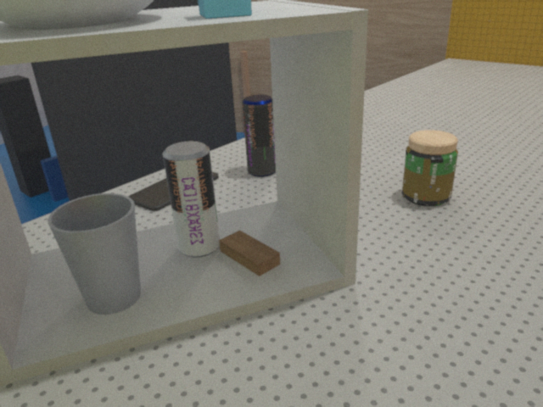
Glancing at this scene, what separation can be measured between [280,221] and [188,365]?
10.04 inches

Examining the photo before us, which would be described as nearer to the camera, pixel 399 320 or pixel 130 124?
pixel 399 320

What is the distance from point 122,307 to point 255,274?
5.82 inches

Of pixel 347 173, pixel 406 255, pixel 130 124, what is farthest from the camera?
pixel 130 124

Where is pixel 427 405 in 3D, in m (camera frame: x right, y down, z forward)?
(0.128, 0.167, 0.378)

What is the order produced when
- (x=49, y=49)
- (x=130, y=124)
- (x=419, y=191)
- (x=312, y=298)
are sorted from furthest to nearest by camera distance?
1. (x=130, y=124)
2. (x=419, y=191)
3. (x=312, y=298)
4. (x=49, y=49)

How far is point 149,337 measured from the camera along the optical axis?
454 millimetres

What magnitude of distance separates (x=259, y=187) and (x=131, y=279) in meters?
0.34

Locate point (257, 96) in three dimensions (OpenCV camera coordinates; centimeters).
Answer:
(-2.4, -18.1, 77.2)

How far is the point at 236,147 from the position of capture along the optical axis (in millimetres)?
940

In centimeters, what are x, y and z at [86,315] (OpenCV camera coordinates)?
(-19.1, 11.7, 47.6)

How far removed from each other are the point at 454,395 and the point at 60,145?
5.328 feet

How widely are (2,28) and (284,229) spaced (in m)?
0.38

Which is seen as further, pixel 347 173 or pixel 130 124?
pixel 130 124

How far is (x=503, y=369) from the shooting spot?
407 mm

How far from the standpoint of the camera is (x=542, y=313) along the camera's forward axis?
468mm

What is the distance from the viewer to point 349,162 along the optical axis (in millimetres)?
451

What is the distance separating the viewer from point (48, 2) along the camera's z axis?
1.088 ft

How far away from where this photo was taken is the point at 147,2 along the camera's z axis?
39.0 cm

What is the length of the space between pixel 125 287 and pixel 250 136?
378 millimetres

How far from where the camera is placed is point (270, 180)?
0.79 metres

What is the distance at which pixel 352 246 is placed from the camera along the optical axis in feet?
1.64
